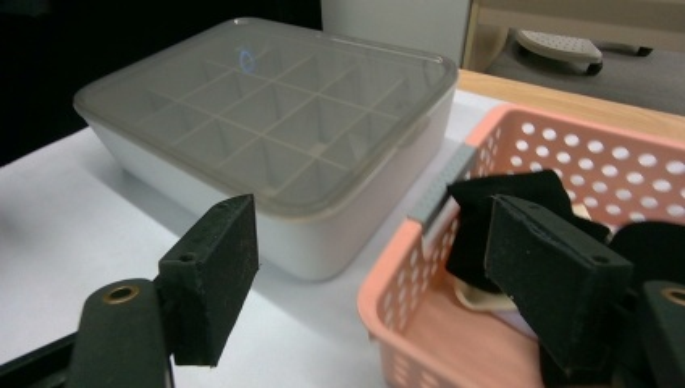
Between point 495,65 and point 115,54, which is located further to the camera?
point 495,65

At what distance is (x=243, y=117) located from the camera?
33.0 centimetres

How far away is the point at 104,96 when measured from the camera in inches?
13.31

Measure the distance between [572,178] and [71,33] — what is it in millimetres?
1159

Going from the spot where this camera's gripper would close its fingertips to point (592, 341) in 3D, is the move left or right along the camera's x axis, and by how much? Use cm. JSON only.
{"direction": "right", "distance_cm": 4.2}

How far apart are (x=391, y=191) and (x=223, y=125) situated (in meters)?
0.165

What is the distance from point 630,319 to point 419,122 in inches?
8.55

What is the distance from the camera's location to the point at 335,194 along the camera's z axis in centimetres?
21.4

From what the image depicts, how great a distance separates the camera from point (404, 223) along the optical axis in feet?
0.626

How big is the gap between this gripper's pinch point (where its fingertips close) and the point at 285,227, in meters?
0.107

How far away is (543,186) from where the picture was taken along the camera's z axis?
219 mm

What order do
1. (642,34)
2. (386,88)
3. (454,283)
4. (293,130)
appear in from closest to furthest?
(454,283), (293,130), (386,88), (642,34)

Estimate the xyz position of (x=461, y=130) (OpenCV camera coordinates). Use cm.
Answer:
(13.1, -7.0, 38.5)

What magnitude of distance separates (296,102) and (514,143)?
19.7 cm

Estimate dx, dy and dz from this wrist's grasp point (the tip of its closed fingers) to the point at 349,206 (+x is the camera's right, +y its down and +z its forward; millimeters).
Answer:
(-4, 1, 104)

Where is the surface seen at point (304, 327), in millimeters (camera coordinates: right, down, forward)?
(-25, 90, 237)

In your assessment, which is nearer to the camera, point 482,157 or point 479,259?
point 479,259

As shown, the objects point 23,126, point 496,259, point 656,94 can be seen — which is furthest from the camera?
point 656,94

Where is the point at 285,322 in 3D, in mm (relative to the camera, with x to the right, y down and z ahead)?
(-39, 88, 241)

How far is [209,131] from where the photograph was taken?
1.024ft

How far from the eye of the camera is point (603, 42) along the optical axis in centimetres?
178.1

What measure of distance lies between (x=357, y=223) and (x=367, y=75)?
181mm

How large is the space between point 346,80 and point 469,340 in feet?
0.855

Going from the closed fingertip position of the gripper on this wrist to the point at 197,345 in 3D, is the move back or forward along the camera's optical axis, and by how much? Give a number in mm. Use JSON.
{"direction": "back", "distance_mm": 42}

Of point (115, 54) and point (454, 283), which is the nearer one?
point (454, 283)

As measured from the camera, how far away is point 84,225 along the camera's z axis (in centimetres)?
32.1

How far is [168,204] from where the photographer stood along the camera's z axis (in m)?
0.330
